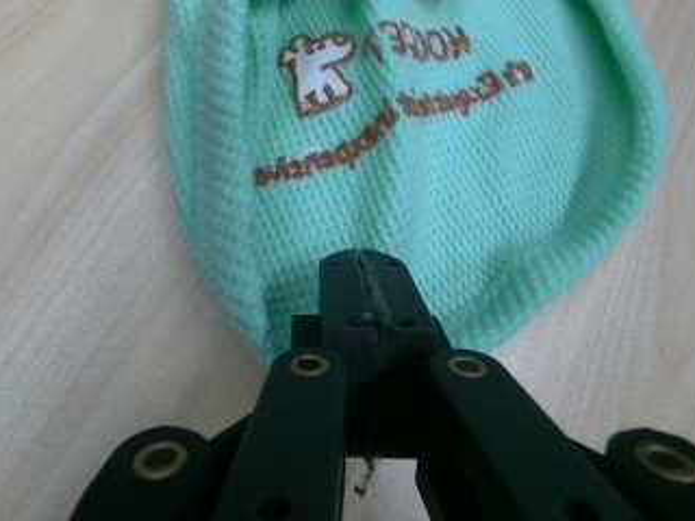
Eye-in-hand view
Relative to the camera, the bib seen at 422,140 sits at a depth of thirteen centimetres.
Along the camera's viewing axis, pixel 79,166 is eleven centimetres out.
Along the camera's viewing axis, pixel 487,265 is eleven centimetres out.
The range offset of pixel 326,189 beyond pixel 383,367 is two centimetres.
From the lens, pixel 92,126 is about eleven centimetres away.
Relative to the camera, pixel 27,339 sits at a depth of ten centimetres.
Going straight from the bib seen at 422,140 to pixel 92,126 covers eight centimetres.
